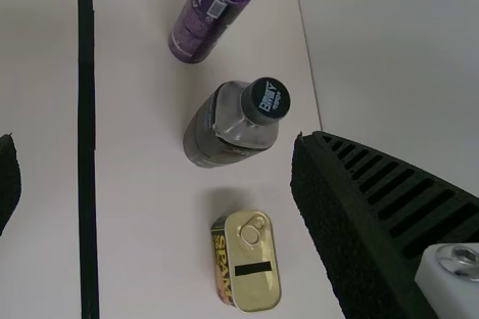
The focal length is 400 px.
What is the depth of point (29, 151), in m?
0.43
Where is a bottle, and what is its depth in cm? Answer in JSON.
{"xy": [235, 125], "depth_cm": 36.3}
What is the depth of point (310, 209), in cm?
10.2
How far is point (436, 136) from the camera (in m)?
0.39
